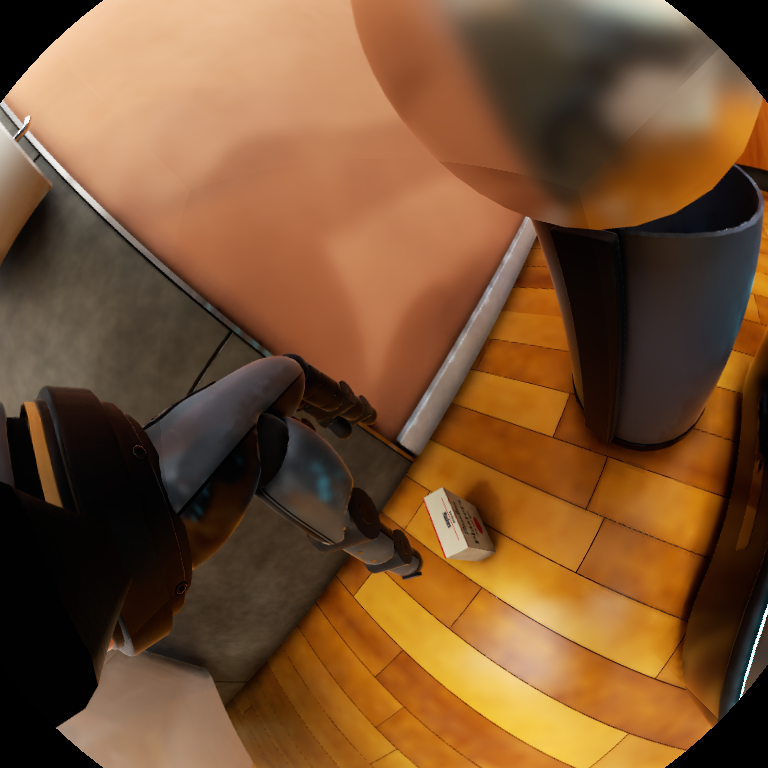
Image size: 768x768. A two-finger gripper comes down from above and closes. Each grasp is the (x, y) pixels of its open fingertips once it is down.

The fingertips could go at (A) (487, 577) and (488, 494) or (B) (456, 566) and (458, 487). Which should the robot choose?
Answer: B

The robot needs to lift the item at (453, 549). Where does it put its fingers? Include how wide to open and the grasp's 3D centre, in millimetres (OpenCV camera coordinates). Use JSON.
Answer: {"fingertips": [[453, 565], [456, 488]], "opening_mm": 85, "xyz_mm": [75, 148, 267]}

